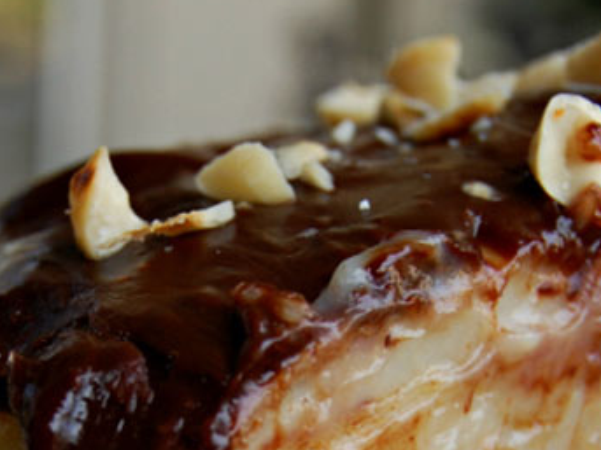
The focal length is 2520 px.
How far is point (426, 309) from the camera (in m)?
0.231
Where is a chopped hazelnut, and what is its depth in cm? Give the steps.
Location: (577, 156)
Edge pixels: (556, 95), (596, 212)
Size in pixels = √((596 − 556)² + (212 − 95)²) = 124 px
Real size ≈ 1.2 cm
Distance = focal length × real size / size in pixels = 2520 × 1.2 / 124 = 24.4 cm
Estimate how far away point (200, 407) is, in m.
0.219
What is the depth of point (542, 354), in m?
0.242
